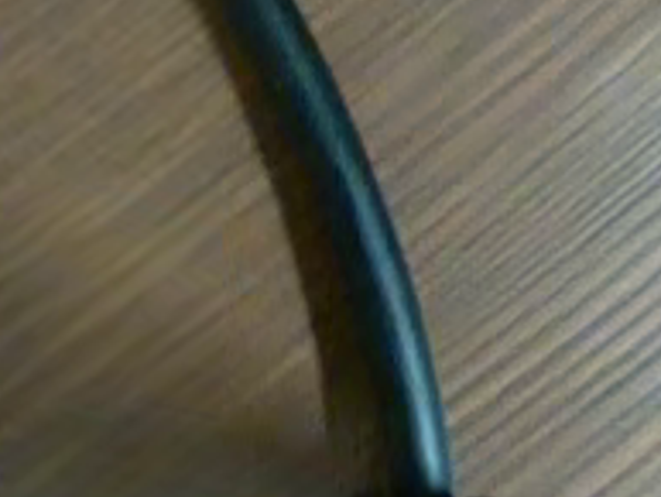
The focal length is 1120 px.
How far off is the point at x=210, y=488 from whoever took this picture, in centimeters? I'd say 10.2 centimeters.
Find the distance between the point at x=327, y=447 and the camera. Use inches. Somewhere near 4.0 inches.
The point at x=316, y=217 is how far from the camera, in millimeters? It's roughly 98 millimeters from the lens.
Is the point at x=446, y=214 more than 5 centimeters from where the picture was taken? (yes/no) Yes
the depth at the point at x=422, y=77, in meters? Around 0.097 meters.
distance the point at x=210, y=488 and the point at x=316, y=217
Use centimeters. ~2.6 centimeters
